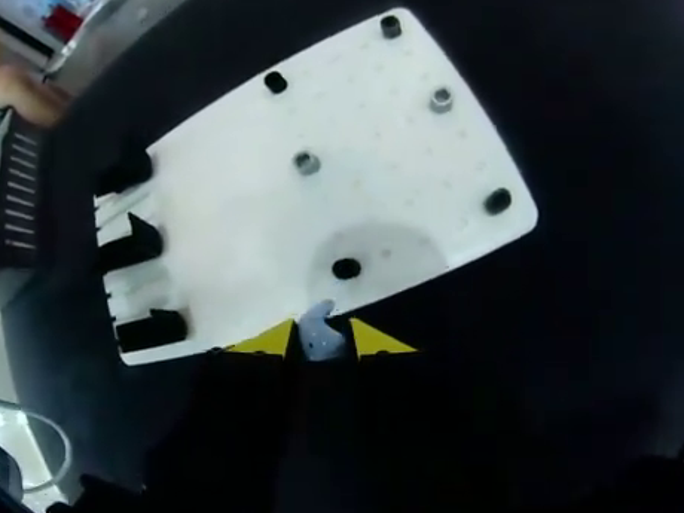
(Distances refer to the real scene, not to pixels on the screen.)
**Question:** Give me the direct distance from the spot at pixel (x=574, y=205) to the spot at pixel (x=240, y=168).
**Answer:** Approx. 19.0 centimeters.

**Question:** In this image, is the spot at pixel (x=574, y=205) over 9 centimeters away from the camera? (Y/N)
**Answer:** Y.

**Question:** Tell which is farther away: the spot at pixel (x=149, y=51) or the spot at pixel (x=527, y=48).
**Answer:** The spot at pixel (x=149, y=51).

**Question:** Need depth of the spot at pixel (x=240, y=168) from the camera.
**Answer:** Approx. 17.5 centimeters.

**Question:** Depth reading at the spot at pixel (x=559, y=318)?
**Answer:** Approx. 13.1 centimeters.

**Question:** Would you say the spot at pixel (x=128, y=58) sits under 10 centimeters away from the camera? (Y/N)
**Answer:** N.

